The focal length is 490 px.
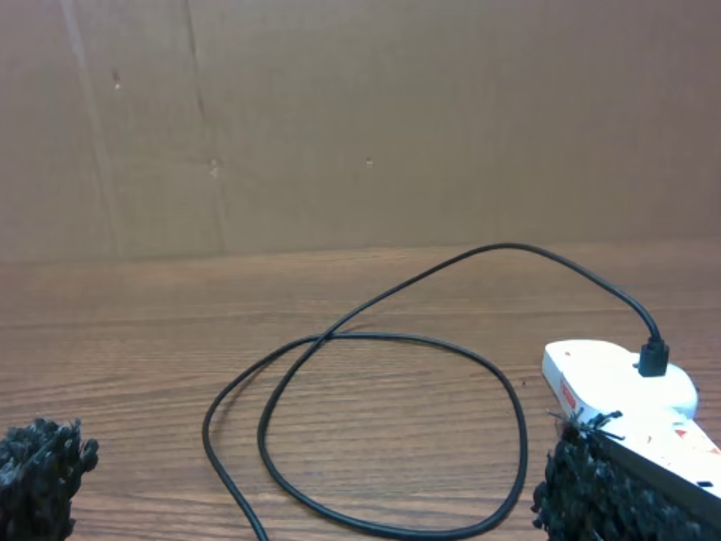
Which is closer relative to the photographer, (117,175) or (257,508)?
(257,508)

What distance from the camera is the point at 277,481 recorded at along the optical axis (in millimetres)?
308

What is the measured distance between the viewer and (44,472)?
7.8 cm

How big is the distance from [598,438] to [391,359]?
0.341 metres

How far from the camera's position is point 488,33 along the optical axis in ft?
1.753

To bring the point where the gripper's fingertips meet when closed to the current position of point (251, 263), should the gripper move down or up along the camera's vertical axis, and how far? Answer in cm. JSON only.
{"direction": "up", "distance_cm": 4.3}

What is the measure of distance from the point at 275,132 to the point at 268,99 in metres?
0.039

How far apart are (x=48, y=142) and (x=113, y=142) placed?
0.084 metres

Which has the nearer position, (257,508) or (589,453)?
(589,453)

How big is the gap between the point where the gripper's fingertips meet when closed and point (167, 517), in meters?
0.250

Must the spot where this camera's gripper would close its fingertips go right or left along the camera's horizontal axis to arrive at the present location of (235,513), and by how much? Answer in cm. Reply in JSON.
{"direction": "left", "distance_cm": 6.8}

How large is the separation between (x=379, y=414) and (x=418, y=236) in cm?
31.6

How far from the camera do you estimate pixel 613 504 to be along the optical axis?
8.1 centimetres

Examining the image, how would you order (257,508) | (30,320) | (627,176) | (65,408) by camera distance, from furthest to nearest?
(627,176) > (30,320) > (65,408) > (257,508)

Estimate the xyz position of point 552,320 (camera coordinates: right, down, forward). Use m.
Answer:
(0.178, 0.047, 0.472)

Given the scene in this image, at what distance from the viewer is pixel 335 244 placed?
0.640m

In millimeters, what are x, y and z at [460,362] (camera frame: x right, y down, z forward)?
(83, 77, 418)

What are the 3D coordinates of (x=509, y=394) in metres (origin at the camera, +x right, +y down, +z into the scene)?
(0.113, 0.094, 0.381)

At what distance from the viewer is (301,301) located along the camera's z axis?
0.521 meters

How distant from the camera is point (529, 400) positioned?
0.375m

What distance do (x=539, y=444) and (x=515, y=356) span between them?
99 millimetres

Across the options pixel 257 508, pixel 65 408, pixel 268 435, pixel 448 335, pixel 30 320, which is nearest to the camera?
pixel 257 508

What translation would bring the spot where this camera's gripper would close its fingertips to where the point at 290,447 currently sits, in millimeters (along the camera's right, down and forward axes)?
(-41, 88, 242)

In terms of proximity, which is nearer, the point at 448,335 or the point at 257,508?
the point at 257,508

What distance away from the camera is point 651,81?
1.839ft

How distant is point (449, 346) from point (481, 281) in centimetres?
13.4

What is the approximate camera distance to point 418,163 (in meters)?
0.596
